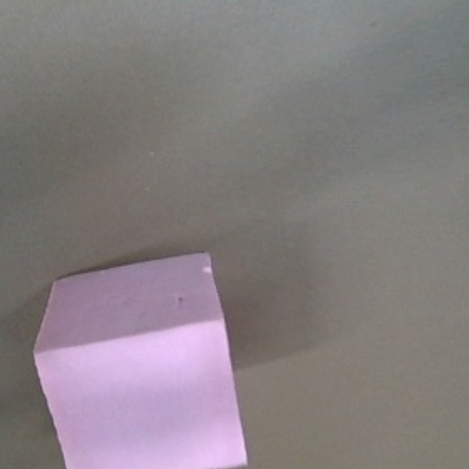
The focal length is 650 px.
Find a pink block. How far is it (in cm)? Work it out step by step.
Position in the image: (131, 354)
Edges: (44, 389), (228, 358)
Size in the image = √((228 − 44)² + (389 − 358)²) = 187 px
True size ≈ 5.8 cm
Depth = focal length × true size ÷ size in the image = 650 × 5.8 ÷ 187 = 20.2 cm
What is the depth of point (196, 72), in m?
0.231
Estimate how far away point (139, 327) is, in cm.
20.1
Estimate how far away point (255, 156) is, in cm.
24.4
